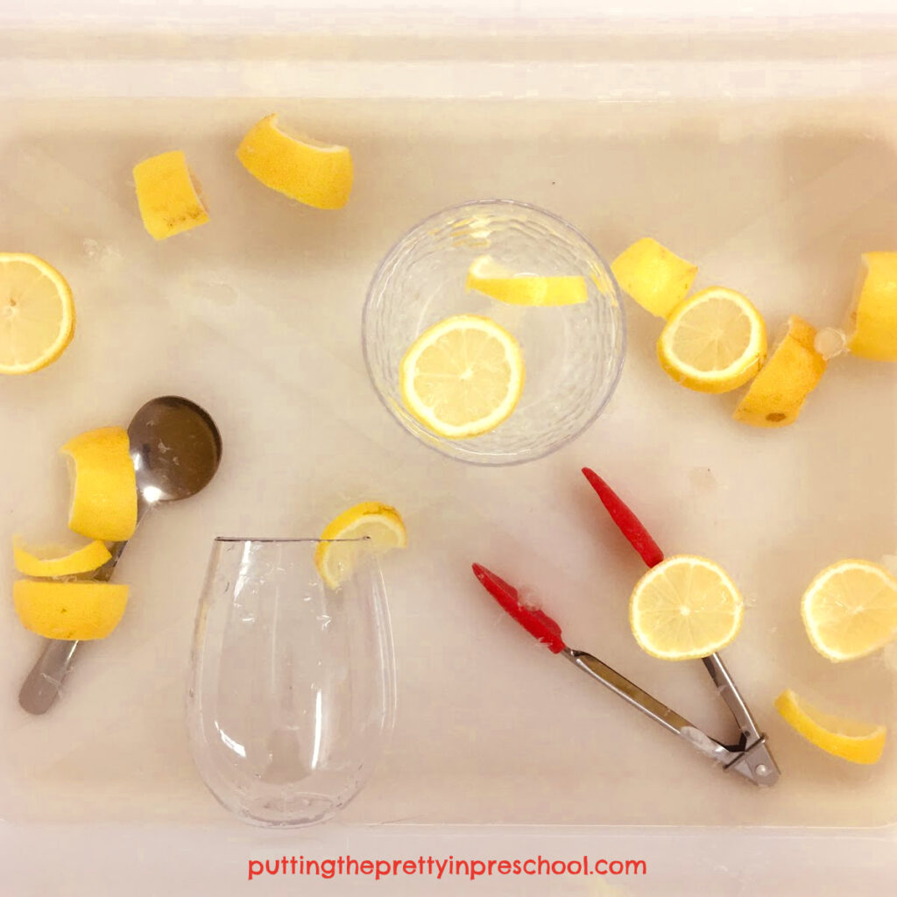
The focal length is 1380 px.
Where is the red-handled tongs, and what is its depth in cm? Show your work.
Pixel: (552, 637)
Edges: (474, 564), (773, 782)
Size in the image = sqrt((773 - 474)^2 + (782 - 564)^2) = 370 px
Actual size ≈ 17.4 cm
Distance = focal length * actual size / size in the image = 1380 * 17.4 / 370 = 64.9 cm
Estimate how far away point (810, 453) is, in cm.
66.9
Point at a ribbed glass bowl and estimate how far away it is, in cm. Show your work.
Pixel: (540, 334)
Edges: (399, 240), (603, 406)
Size in the image = sqrt((603 - 399)^2 + (406 - 240)^2) = 263 px
Actual size ≈ 12.6 cm
Distance = focal length * actual size / size in the image = 1380 * 12.6 / 263 = 66.1 cm
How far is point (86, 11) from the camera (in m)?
0.658
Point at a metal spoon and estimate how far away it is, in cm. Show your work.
Pixel: (158, 482)
Edges: (30, 710), (196, 406)
Size in the image = sqrt((196 - 30)^2 + (710 - 406)^2) = 346 px
Actual size ≈ 16.4 cm
Distance = focal length * actual size / size in the image = 1380 * 16.4 / 346 = 65.4 cm
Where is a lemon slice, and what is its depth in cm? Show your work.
Pixel: (462, 377)
Edges: (414, 415), (512, 336)
Size in the image = sqrt((512 - 414)^2 + (415 - 336)^2) = 126 px
Actual size ≈ 5.7 cm
Distance = focal length * actual size / size in the image = 1380 * 5.7 / 126 = 62.4 cm
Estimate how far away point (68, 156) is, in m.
0.666
